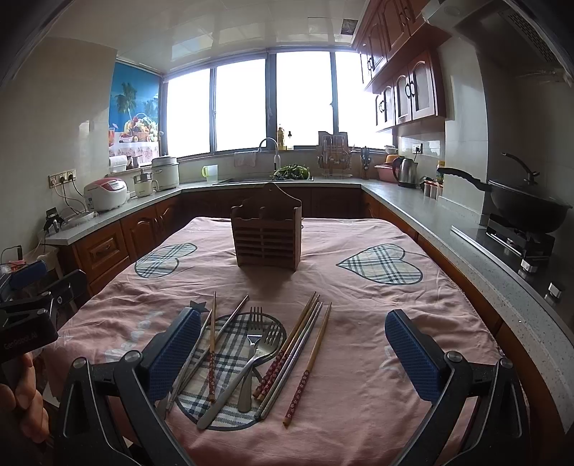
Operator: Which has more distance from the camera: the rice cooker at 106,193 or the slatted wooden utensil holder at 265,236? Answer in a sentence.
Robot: That's the rice cooker.
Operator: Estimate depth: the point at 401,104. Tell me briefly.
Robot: Looks like 46.2 in.
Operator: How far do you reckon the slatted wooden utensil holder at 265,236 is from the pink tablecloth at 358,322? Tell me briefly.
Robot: Roughly 10.5 in.
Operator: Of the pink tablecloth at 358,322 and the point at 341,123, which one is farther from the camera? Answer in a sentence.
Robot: I'd go with the point at 341,123.
